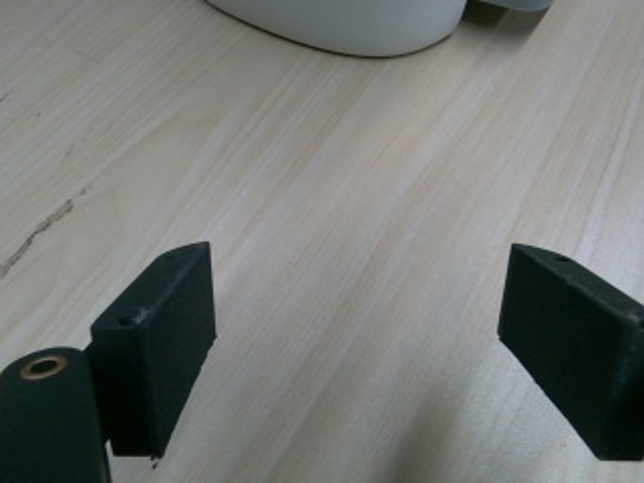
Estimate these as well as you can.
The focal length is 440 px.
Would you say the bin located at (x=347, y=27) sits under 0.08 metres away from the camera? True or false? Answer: False.
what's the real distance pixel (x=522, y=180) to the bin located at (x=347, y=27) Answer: 0.101 metres.
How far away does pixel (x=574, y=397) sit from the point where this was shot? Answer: 0.079 metres.
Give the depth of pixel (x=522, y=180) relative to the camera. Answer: 0.170 metres.
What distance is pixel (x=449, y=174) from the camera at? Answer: 0.174 metres.
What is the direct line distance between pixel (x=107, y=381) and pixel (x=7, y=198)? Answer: 0.159 metres.
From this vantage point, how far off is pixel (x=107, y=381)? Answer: 0.068 metres.
